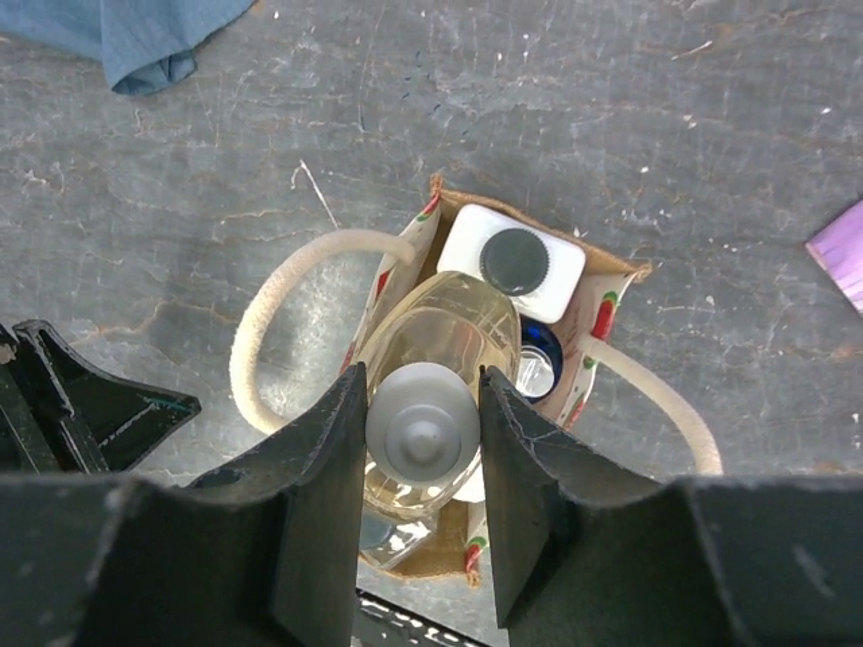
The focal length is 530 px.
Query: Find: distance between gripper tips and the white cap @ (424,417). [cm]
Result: 2.2 cm
